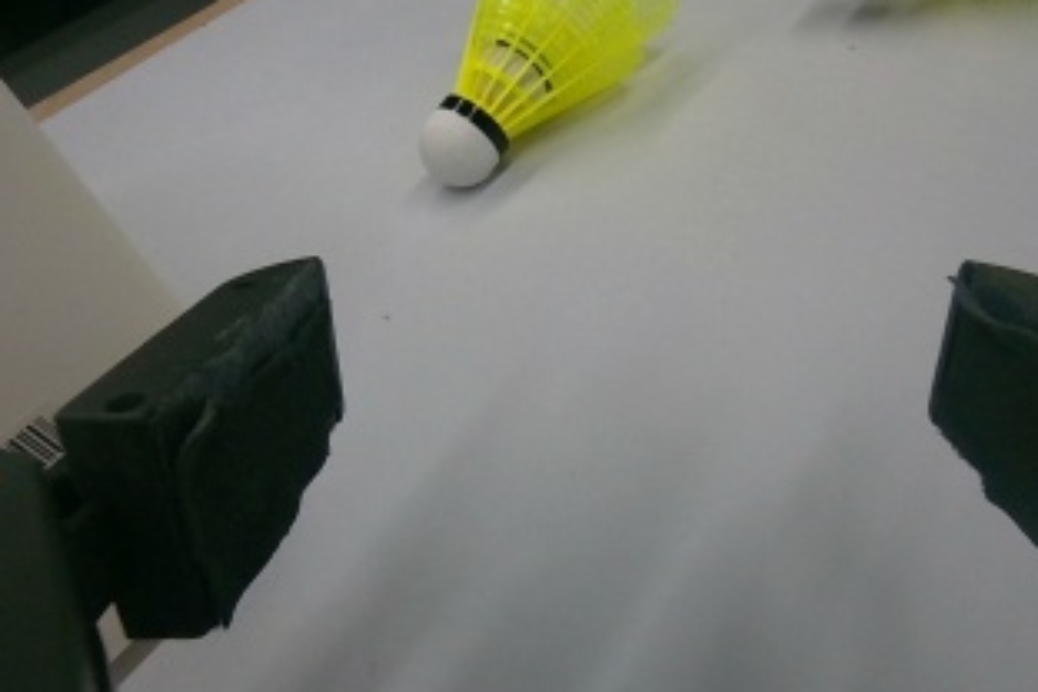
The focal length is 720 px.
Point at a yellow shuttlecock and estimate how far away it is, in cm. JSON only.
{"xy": [577, 1], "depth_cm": 24.3}
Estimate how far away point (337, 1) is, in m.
0.402
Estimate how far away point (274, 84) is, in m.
0.340
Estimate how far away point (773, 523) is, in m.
0.141
